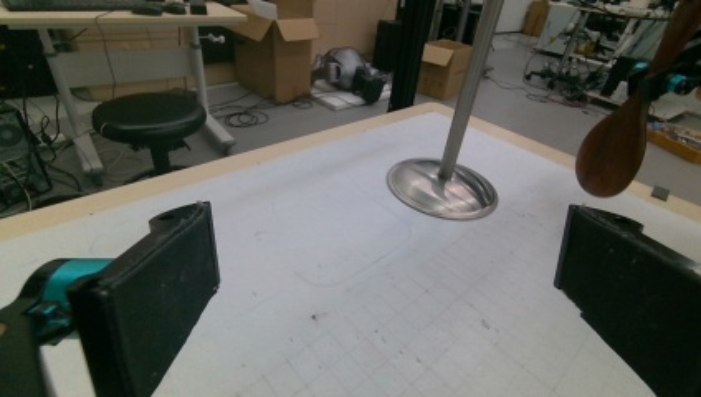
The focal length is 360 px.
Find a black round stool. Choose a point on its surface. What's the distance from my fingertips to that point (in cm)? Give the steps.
Where the fingertips would meet: at (381, 222), depth ≈ 11.4 cm
Black round stool: at (144, 119), depth ≈ 104.1 cm
Ahead = object depth − fingertip depth = 104.1 − 11.4 = 92.7 cm
Right of the fingertips ≈ -61.1 cm
Down from the fingertips ≈ -23.7 cm
Straight-line distance = √(ahead² + right² + down²) = √(92.7² + (-61.1)² + (-23.7)²) = 113.5 cm
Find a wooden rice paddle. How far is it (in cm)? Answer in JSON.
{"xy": [612, 149], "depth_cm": 37.8}
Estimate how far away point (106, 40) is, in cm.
190.6
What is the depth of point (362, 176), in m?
0.496
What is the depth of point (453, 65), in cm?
271.6
